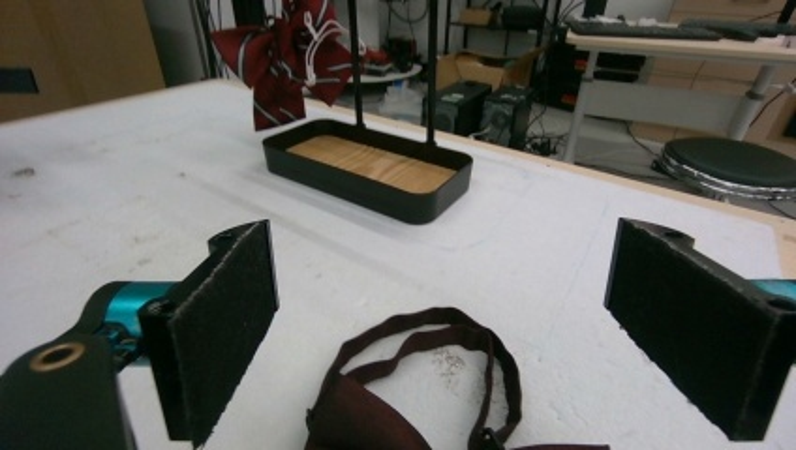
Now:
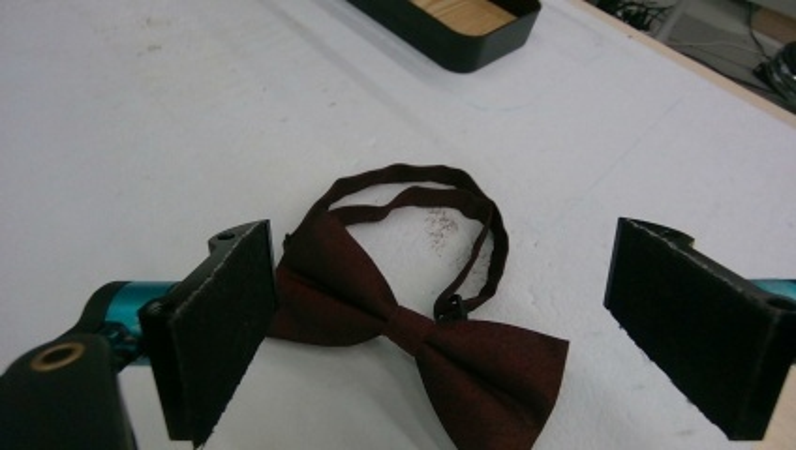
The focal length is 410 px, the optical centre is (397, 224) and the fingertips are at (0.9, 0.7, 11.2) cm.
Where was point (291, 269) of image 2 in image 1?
[322, 444]
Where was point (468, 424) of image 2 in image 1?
out of view
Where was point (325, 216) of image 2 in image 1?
[343, 380]
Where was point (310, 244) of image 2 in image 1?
[336, 413]
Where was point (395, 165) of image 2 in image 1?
[391, 318]
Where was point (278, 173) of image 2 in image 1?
[283, 351]
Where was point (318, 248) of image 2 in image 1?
[344, 415]
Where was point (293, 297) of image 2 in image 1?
out of view
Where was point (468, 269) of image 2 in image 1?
[488, 400]
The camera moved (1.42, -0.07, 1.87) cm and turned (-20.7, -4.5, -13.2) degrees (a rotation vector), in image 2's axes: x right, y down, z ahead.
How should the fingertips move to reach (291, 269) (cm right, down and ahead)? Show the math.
Same point in image 1: (322, 444)
Lens distortion: small
Corrected for the turn = (322, 444) rotated by (20.7, 4.5, 13.2) degrees = (334, 262)
Disparity in x = 334 - 291 = 43 px
Pixels from centre = 334 - 397 = -63 px
Depth = (focal length × move right - pixels from centre × move ahead) / disparity = (410 × 1.42 - (-63) × 1.87) / 43 = (582.2 - (-117.81)) / 43 = 700.01 / 43 = 16.3 cm
Right of the camera = (x - centre x) × depth / focal length = (291 - 397) × 16.3 / 410 = -4.2 cm
Down from the camera = (y - centre y) × depth / focal length = (269 - 224) × 16.3 / 410 = 1.8 cm
Offset = (right, down, depth) - fingertips = (-4.2, 1.8, 16.3) - (0.9, 0.7, 11.2) = (-5.1, 1.1, 5.1) cm
Between the fingers? no
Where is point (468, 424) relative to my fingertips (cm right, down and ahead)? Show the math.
Same point in image 1: out of view, so can't triangulate
Depth ≈ 14.8 cm
Right of the camera = (x - centre x) × depth / focal length = (468 - 397) × 14.8 / 410 = 2.6 cm
Down from the camera = (y - centre y) × depth / focal length = (424 - 224) × 14.8 / 410 = 7.2 cm
Offset = (right, down, depth) - fingertips = (2.6, 7.2, 14.8) - (0.9, 0.7, 11.2) = (1.7, 6.5, 3.6) cm
Between the fingers? no
